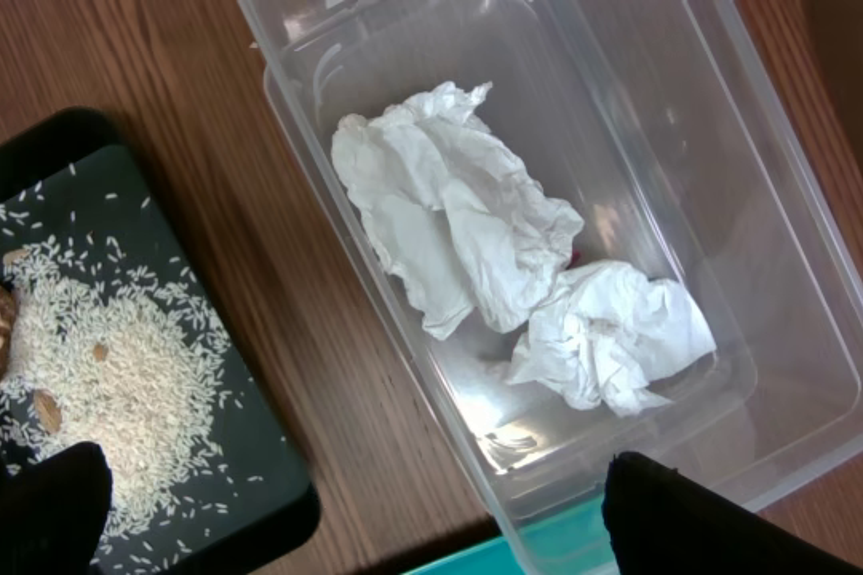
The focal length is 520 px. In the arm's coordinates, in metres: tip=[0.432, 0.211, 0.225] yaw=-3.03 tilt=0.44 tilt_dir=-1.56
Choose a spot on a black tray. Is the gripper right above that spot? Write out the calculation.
Black tray: at (67, 154)
Where the gripper would land: (341, 335)
Gap right in the picture ~ -0.164 m
Gap up in the picture ~ 0.109 m
Picture right, in the arm's axes = (cos(yaw), sin(yaw)) = (cos(-3.03), sin(-3.03)) = (-0.994, -0.111)
Picture up, in the arm's axes = (-sin(yaw), cos(yaw)) = (0.111, -0.994)
Move = gap right * picture right + gap up * picture up = -0.164 * (-0.994, -0.111) + 0.109 * (0.111, -0.994) = (0.175, -0.090) m
New position = tip + move = (0.432, 0.211) + (0.175, -0.090) = (0.607, 0.121) m
Distance to move = sqrt(0.175**2 + (-0.090)**2) = 0.197 m
Lined up (within 0.02 m)? 0.197 >= 0.02, so no
